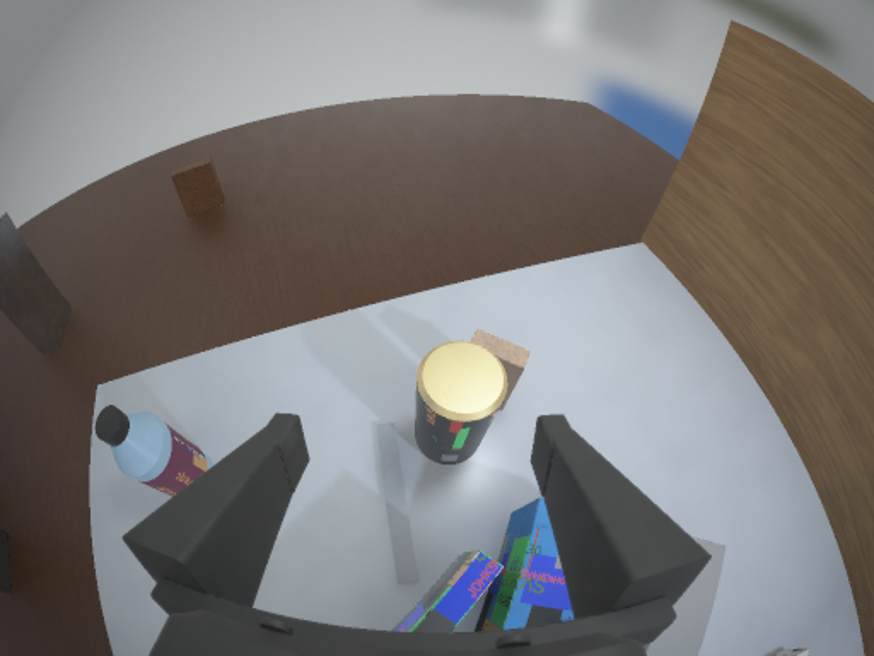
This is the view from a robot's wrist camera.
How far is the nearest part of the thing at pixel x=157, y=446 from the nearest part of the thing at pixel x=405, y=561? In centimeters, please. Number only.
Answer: 17.9
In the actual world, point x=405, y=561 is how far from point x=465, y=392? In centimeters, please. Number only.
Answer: 16.7
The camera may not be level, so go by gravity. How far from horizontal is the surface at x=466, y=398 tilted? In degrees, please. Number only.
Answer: 0
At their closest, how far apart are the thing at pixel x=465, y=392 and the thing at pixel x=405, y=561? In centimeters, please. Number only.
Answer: 1.8
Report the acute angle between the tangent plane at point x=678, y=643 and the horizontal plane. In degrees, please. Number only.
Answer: 0
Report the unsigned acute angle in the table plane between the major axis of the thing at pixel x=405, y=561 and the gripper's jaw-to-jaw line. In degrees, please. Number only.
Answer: 80
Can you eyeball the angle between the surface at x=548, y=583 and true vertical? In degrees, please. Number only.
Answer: 90
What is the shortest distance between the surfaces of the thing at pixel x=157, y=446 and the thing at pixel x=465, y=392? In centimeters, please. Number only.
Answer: 21.7
